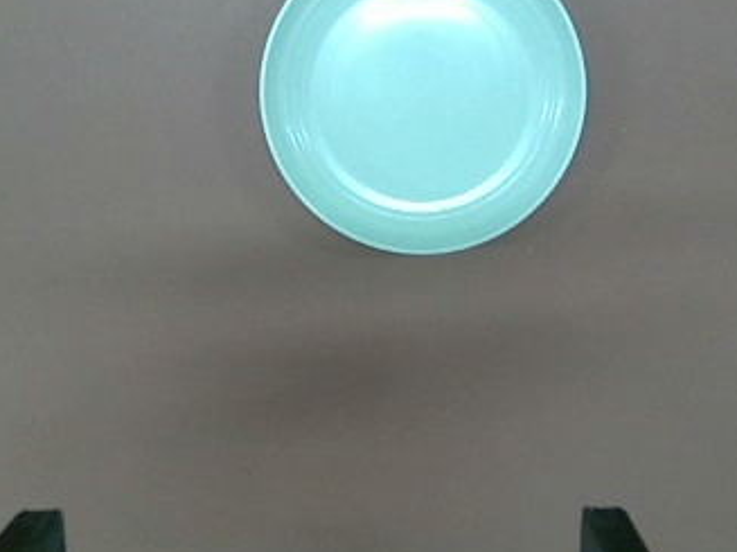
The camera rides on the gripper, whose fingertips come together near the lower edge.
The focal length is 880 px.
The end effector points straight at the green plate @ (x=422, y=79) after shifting 3.5 cm right and 10.1 cm up.
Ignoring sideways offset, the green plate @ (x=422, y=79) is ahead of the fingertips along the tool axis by 39.1 cm.
